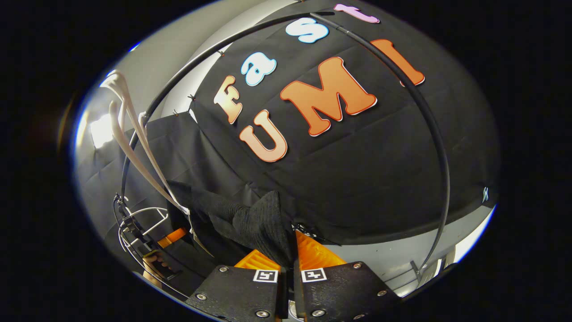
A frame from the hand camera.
**Quick sanity check: the spot at x=393, y=142 more than 30 centimetres out from the camera? (Y/N)**
Y.

**Quick sanity check: the spot at x=334, y=79 more than 73 centimetres out from the camera? (Y/N)**
N.

**Quick sanity check: the spot at x=225, y=174 more than 80 centimetres out from the camera? (Y/N)**
Y.

**Quick sanity check: the spot at x=208, y=182 more than 250 centimetres out from the camera? (Y/N)**
N.

**Quick sanity check: the spot at x=261, y=191 more than 84 centimetres out from the camera? (Y/N)**
Y.

**Quick sanity check: the spot at x=300, y=123 more than 100 centimetres out from the camera? (Y/N)**
N.

